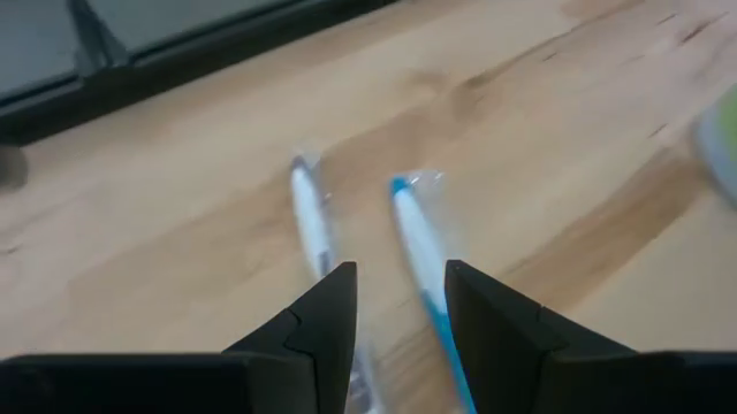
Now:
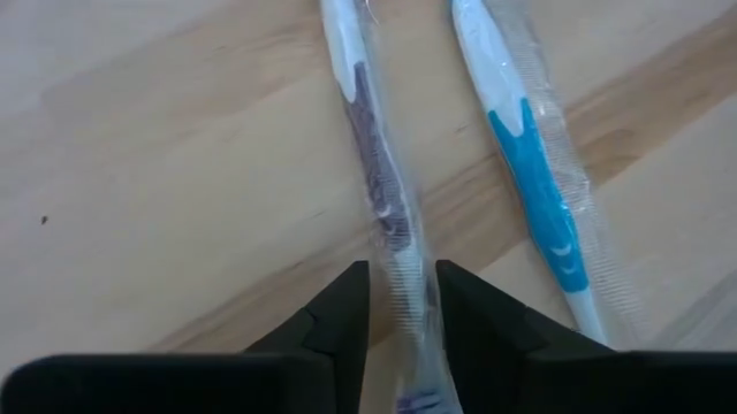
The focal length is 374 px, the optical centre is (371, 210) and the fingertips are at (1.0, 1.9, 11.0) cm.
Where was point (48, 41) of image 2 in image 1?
[83, 237]
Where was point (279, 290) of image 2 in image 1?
out of view
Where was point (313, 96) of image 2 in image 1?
[285, 277]
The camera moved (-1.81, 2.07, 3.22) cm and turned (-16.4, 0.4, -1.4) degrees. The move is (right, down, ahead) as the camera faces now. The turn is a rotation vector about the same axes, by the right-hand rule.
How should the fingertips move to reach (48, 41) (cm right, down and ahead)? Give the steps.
Same point in image 1: (83, 237)
Lens distortion: small
Without the rotation = (83, 237) rotated by (16.4, -0.4, 1.4) degrees = (73, 121)
Parallax in y = 121 - 41 = 80 px
Pixels from centre = 121 - 210 = -89 px
Depth = (focal length × move down - pixels from centre × move ahead) / parallax = (374 × 2.07 - (-89) × 3.22) / 80 = (774.18 - (-286.58)) / 80 = 1060.76 / 80 = 13.3 cm
Right of the camera = (x - centre x) × depth / focal length = (48 - 371) × 13.3 / 374 = -11.5 cm
Down from the camera = (y - centre y) × depth / focal length = (41 - 210) × 13.3 / 374 = -6.0 cm
Offset = (right, down, depth) - fingertips = (-11.5, -6.0, 13.3) - (1.0, 1.9, 11.0) = (-12.5, -7.9, 2.3) cm
Between the fingers? no
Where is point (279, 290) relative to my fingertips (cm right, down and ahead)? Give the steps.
Same point in image 1: out of view, so can't triangulate
Depth ≈ 10.8 cm
Right of the camera = (x - centre x) × depth / focal length = (279 - 371) × 10.8 / 374 = -2.7 cm
Down from the camera = (y - centre y) × depth / focal length = (290 - 210) × 10.8 / 374 = 2.3 cm
Offset = (right, down, depth) - fingertips = (-2.7, 2.3, 10.8) - (1.0, 1.9, 11.0) = (-3.7, 0.4, -0.2) cm
Between the fingers? maybe
